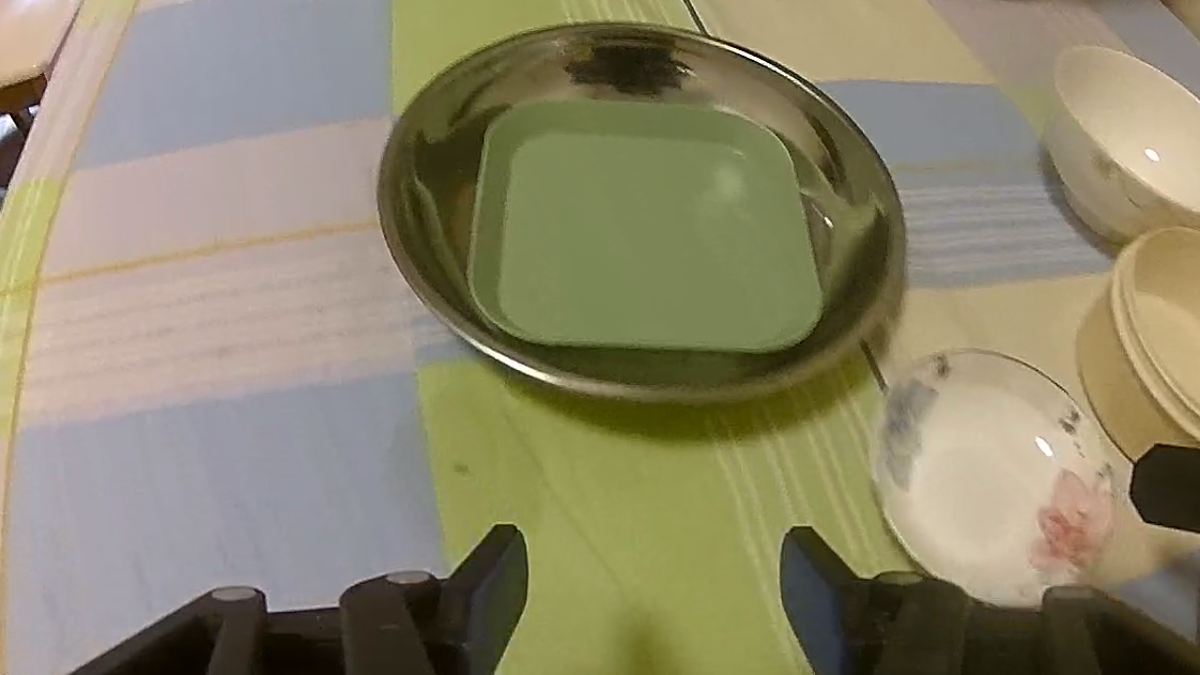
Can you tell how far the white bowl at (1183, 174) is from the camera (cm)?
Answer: 35.9 centimeters.
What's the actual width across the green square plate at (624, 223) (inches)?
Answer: 5.5 inches.
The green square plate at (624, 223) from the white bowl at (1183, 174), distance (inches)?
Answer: 12.0 inches.
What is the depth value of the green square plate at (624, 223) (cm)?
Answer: 33.4 centimeters.
